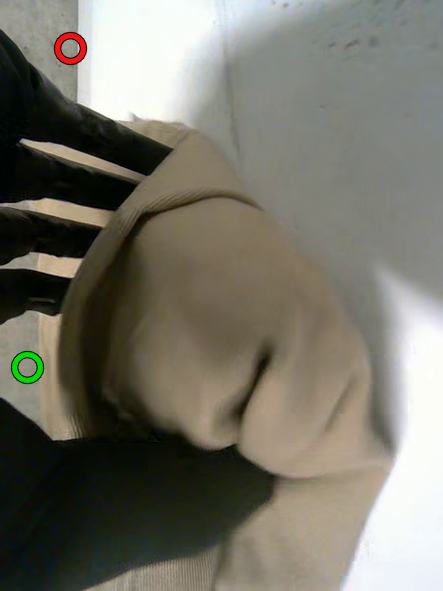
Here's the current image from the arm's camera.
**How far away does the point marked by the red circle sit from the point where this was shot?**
0.502 meters.

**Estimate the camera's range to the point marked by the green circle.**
0.760 meters.

